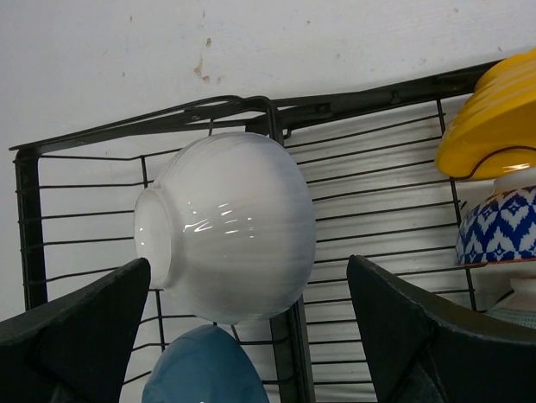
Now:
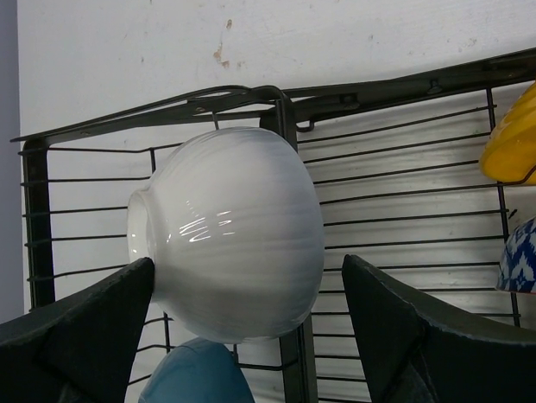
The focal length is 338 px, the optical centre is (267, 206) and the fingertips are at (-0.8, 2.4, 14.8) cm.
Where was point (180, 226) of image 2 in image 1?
[194, 217]
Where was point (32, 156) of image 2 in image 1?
[25, 165]
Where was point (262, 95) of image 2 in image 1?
[255, 104]
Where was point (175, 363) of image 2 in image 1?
[179, 352]
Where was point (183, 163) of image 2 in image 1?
[190, 163]
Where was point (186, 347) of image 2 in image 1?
[185, 338]
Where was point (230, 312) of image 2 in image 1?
[235, 296]
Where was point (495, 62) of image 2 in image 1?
[442, 77]
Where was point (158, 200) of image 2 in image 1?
[171, 195]
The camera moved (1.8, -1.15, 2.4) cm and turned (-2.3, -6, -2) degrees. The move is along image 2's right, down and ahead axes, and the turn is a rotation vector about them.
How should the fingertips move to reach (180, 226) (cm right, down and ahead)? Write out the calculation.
In image 1: (194, 217)
Lens distortion: small
Without the rotation = (194, 217) rotated by (2.3, 6, 2) degrees = (230, 201)
Parallax in x = 230 - 180 = 50 px
Pixels from centre = 230 - 267 = -37 px
Depth = (focal length × move right - pixels from centre × move ahead) / parallax = (338 × 1.8 - (-37) × 2.4) / 50 = (608.4 - (-88.8)) / 50 = 697.2 / 50 = 13.9 cm
Right of the camera = (x - centre x) × depth / focal length = (180 - 267) × 13.9 / 338 = -3.6 cm
Down from the camera = (y - centre y) × depth / focal length = (226 - 206) × 13.9 / 338 = 0.8 cm
From the fingertips = (right, down, depth) - fingertips = (-3.6, 0.8, 13.9) - (-0.8, 2.4, 14.8) = (-2.8, -1.6, -0.9) cm
Is that point where the fingertips would close? maybe
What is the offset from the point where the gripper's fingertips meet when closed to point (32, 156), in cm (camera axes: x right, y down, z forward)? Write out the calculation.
In image 1: (25, 165)
Lens distortion: small
Without the rotation = (25, 165) rotated by (2.3, 6, 2) degrees = (75, 147)
Parallax in x = 75 - 32 = 43 px
Pixels from centre = 75 - 267 = -192 px
Depth = (focal length × move right - pixels from centre × move ahead) / parallax = (338 × 1.8 - (-192) × 2.4) / 43 = (608.4 - (-460.8)) / 43 = 1069.2 / 43 = 24.9 cm
Right of the camera ≈ -17.6 cm
Down from the camera ≈ -3.7 cm
From the fingertips = (right, down, depth) - fingertips = (-17.6, -3.7, 24.9) - (-0.8, 2.4, 14.8) = (-16.8, -6.1, 10.1) cm
Is that point where the fingertips would close? no
